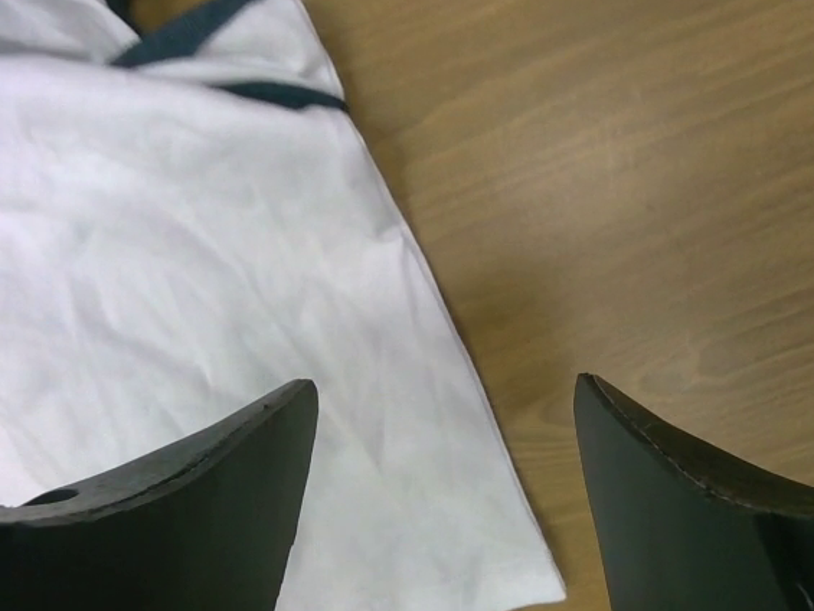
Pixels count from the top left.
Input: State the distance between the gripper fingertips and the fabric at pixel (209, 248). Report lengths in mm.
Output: About 137 mm straight-line.
